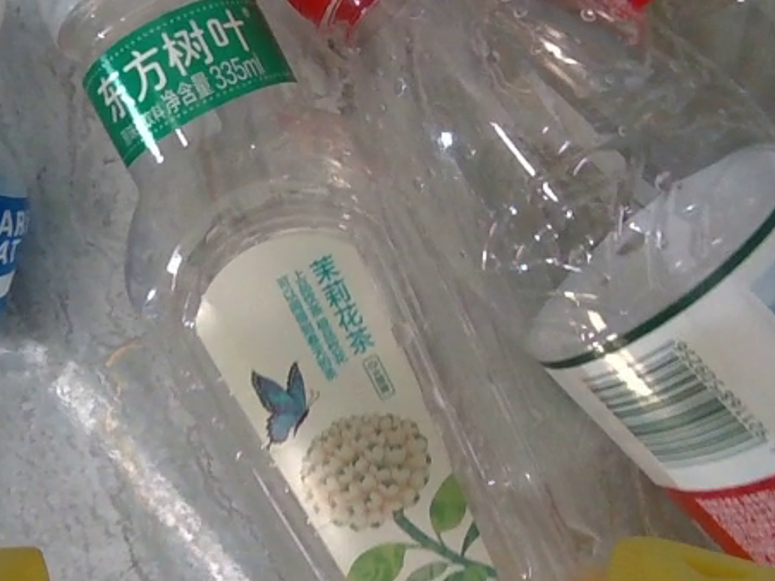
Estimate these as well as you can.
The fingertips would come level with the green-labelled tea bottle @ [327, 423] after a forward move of 0.032 m.
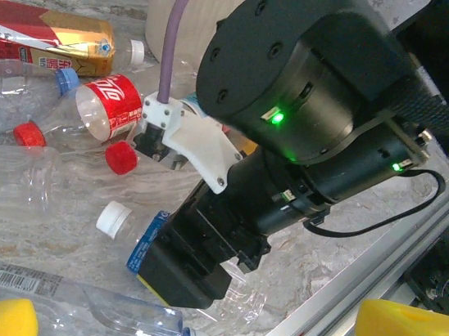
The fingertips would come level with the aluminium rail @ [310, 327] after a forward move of 0.181 m.
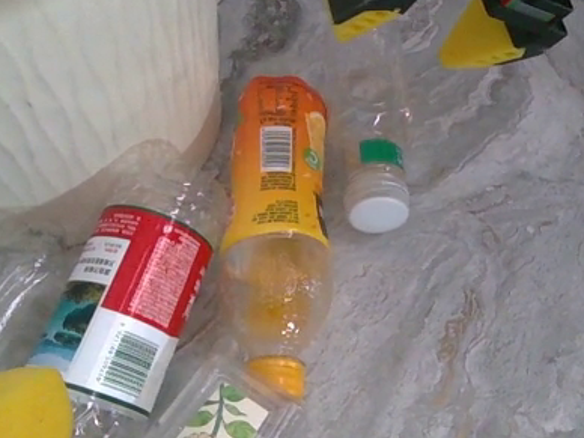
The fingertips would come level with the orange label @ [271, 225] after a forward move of 0.206 m.
